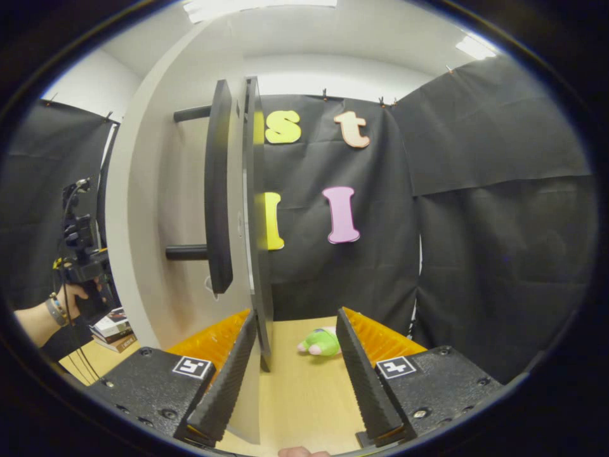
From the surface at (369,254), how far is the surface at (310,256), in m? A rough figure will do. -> 0.31
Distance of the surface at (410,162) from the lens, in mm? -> 1009
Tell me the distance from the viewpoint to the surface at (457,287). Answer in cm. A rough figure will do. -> 75
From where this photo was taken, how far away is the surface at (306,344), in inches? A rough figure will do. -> 22
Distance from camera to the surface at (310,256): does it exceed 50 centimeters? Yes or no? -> Yes.
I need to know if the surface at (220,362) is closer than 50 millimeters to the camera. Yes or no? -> No.
